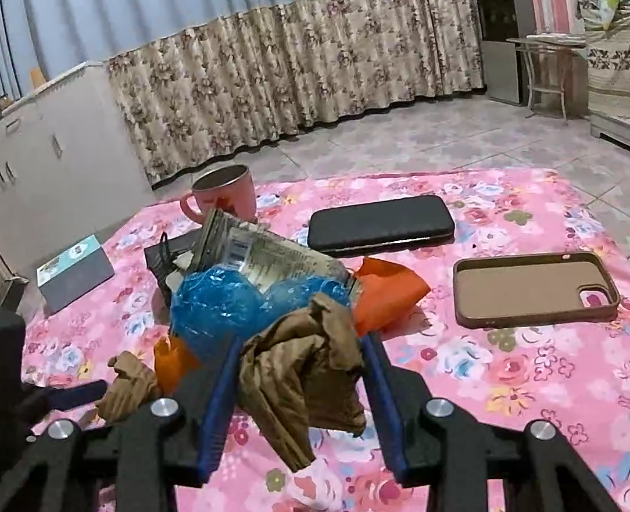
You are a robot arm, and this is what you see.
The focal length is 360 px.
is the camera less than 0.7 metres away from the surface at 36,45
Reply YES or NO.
NO.
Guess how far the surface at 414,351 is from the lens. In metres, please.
0.245 metres.
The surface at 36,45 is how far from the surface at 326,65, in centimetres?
196.6 centimetres.
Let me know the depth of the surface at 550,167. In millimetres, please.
1368 millimetres.
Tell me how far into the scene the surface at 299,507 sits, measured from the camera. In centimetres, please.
16.7 centimetres.
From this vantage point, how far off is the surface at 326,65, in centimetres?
223.6 centimetres.
